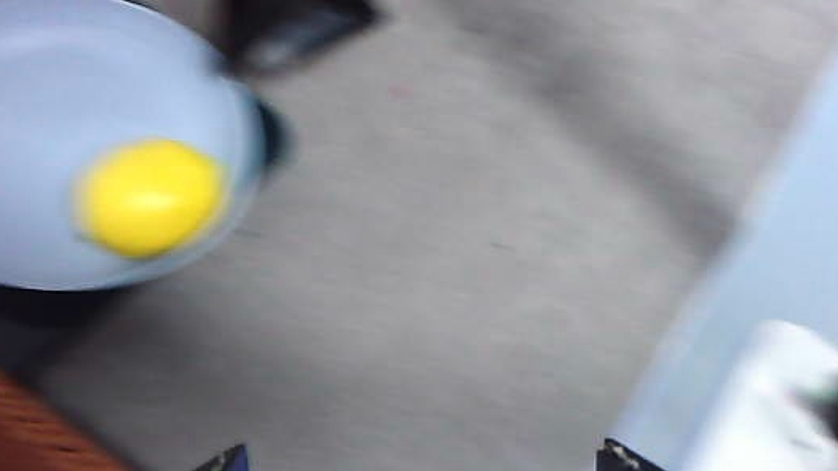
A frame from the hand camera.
Operator: Find the true width of the lemon. In centimetres, please.
Robot: approximately 8.2 cm
